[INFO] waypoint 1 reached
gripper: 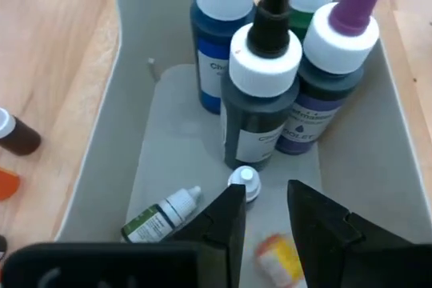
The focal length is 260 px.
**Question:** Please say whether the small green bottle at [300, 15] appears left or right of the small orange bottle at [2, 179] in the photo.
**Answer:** Right.

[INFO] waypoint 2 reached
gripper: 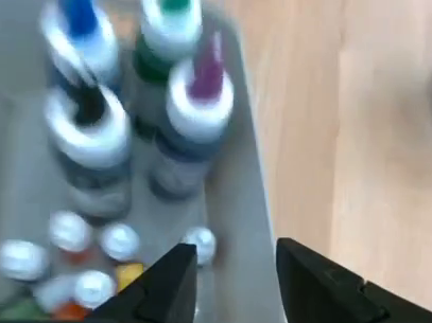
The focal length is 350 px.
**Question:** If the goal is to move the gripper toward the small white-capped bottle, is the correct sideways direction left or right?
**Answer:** Left.

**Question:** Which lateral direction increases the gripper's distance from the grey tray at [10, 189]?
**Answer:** Right.

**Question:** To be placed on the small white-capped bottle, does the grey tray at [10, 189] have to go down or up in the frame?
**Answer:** Down.

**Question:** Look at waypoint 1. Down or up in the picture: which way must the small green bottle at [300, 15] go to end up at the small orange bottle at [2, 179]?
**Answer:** Down.

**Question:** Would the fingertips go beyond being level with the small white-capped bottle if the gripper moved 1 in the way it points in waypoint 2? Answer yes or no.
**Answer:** No.

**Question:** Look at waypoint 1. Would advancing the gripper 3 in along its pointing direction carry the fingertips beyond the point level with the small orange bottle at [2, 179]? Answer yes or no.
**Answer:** Yes.

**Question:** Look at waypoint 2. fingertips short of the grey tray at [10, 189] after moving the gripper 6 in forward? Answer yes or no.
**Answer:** No.

